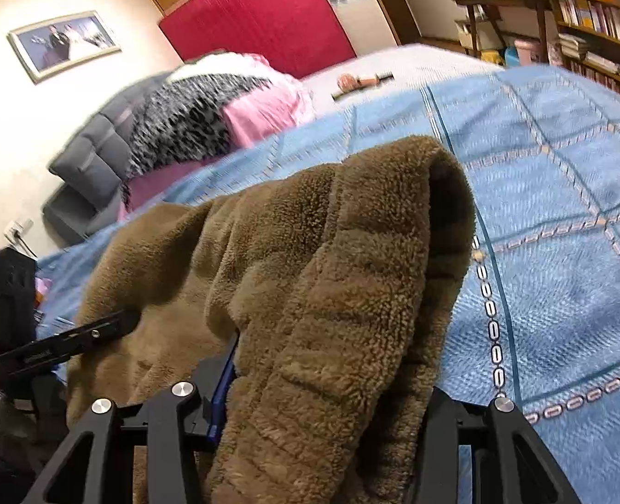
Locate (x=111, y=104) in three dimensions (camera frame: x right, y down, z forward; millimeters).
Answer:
(-1271, -980, 1313)

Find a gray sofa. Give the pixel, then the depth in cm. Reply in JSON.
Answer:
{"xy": [92, 165], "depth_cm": 109.6}

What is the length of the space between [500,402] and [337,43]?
11.064 ft

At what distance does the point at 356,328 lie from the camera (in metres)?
0.066

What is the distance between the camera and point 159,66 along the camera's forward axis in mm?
2219

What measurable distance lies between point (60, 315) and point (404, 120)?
0.872 meters

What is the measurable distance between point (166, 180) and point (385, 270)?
1007mm

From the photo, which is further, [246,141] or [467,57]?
[467,57]

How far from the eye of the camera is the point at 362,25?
8.153 feet

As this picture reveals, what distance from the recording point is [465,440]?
0.200 ft

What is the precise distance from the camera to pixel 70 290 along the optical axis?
579mm

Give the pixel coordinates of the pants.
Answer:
(331,285)

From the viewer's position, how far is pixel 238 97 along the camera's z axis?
86.8cm

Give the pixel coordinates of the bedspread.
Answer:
(580,262)

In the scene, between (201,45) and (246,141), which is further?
(201,45)

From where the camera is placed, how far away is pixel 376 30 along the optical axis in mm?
2549

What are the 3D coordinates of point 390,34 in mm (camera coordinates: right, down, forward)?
(1007, -2693, 2617)

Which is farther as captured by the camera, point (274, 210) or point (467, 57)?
point (467, 57)

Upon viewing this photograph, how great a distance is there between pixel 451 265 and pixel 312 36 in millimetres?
3322

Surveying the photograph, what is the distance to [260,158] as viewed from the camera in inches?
17.99
